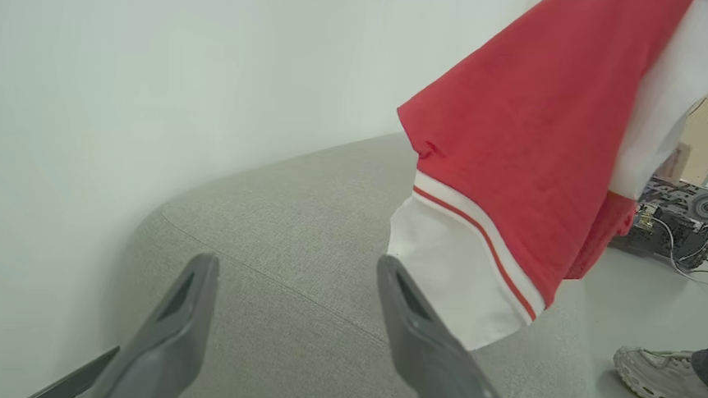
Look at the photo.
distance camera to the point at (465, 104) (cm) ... 28.0
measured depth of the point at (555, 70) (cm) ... 25.4
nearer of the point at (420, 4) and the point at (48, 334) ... point at (48, 334)
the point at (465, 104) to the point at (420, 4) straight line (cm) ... 90.1
